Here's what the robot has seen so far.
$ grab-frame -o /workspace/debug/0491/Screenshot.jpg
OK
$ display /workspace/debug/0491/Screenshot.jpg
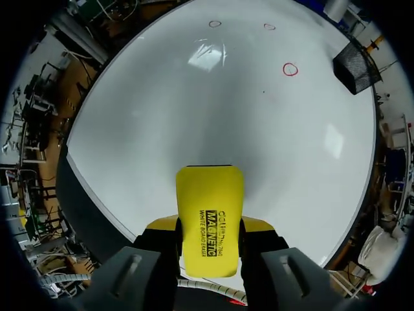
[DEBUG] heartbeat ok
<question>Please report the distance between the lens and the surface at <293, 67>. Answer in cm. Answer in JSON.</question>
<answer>{"result_cm": 14.9}</answer>
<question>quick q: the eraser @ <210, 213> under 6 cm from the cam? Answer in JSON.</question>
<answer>{"result": false}</answer>
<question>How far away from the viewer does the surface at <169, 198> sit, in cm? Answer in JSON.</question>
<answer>{"result_cm": 15.2}</answer>
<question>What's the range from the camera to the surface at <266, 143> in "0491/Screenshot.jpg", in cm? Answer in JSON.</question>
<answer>{"result_cm": 14.8}</answer>
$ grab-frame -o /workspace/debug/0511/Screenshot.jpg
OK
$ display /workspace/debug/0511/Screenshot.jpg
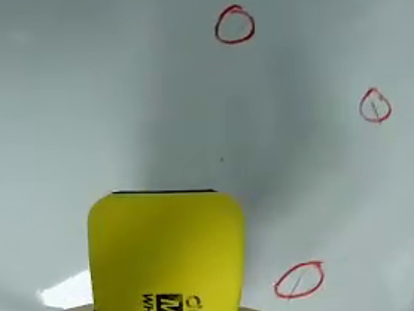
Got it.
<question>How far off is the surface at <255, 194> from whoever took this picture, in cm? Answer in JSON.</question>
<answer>{"result_cm": 18.2}</answer>
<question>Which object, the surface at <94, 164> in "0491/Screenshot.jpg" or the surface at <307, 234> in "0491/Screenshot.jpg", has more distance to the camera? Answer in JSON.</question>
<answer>{"result": "surface at <94, 164> in \"0491/Screenshot.jpg\""}</answer>
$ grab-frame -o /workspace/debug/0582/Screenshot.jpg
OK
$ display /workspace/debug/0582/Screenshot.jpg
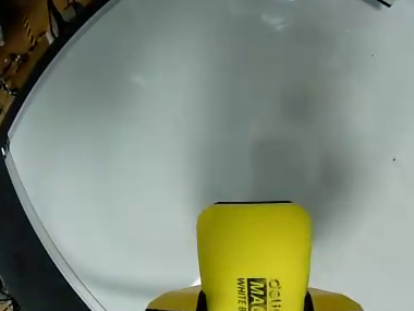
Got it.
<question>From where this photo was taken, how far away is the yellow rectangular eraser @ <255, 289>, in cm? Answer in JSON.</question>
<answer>{"result_cm": 8.4}</answer>
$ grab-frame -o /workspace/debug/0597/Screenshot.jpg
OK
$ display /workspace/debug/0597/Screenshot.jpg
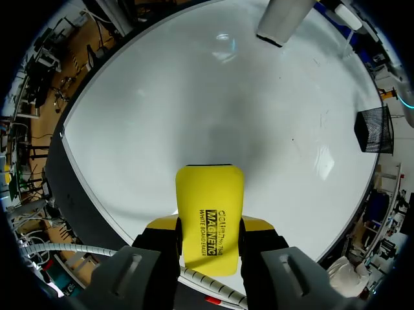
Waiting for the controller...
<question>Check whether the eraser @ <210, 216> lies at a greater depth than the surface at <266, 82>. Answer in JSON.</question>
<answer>{"result": false}</answer>
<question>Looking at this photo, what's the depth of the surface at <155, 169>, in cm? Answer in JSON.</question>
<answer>{"result_cm": 15.0}</answer>
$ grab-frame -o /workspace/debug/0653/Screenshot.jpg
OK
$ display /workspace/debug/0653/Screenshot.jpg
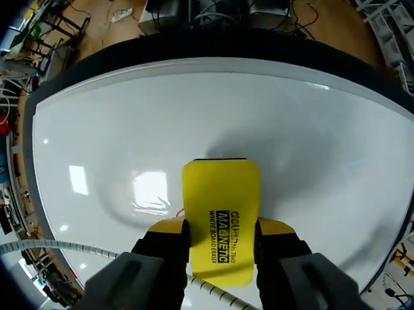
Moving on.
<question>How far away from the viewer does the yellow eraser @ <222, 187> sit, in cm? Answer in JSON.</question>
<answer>{"result_cm": 8.7}</answer>
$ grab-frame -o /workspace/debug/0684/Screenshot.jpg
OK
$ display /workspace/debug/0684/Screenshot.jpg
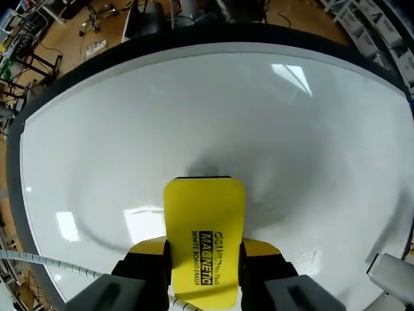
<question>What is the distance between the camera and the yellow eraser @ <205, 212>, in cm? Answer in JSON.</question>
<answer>{"result_cm": 8.4}</answer>
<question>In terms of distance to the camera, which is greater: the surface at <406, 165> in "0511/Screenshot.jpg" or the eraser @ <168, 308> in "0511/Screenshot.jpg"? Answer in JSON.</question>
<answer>{"result": "surface at <406, 165> in \"0511/Screenshot.jpg\""}</answer>
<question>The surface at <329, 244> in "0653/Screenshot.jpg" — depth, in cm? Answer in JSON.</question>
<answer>{"result_cm": 13.7}</answer>
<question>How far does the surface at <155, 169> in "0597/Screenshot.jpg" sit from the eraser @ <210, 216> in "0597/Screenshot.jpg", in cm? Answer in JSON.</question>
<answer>{"result_cm": 9.1}</answer>
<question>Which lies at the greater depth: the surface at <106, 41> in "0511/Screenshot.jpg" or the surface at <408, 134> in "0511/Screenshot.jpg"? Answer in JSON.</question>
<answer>{"result": "surface at <408, 134> in \"0511/Screenshot.jpg\""}</answer>
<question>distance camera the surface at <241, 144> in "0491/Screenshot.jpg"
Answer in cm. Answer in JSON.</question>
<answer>{"result_cm": 15.0}</answer>
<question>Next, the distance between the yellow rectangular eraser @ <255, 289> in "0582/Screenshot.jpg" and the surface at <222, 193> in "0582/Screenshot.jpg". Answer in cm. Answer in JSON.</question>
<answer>{"result_cm": 7.4}</answer>
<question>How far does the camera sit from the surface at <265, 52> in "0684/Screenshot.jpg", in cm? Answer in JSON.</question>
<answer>{"result_cm": 14.1}</answer>
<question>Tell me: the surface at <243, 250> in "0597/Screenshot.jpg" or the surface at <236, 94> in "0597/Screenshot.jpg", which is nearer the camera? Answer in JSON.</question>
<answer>{"result": "surface at <243, 250> in \"0597/Screenshot.jpg\""}</answer>
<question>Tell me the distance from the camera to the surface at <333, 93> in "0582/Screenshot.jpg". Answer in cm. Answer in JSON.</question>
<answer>{"result_cm": 14.3}</answer>
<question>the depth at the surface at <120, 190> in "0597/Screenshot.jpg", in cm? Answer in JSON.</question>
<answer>{"result_cm": 15.0}</answer>
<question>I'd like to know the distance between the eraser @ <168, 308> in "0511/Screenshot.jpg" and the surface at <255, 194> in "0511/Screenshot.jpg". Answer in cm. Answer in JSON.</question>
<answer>{"result_cm": 10.9}</answer>
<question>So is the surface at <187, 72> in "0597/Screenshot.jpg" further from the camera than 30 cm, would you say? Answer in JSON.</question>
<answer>{"result": false}</answer>
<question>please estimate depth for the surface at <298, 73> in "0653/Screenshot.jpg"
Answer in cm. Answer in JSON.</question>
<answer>{"result_cm": 11.9}</answer>
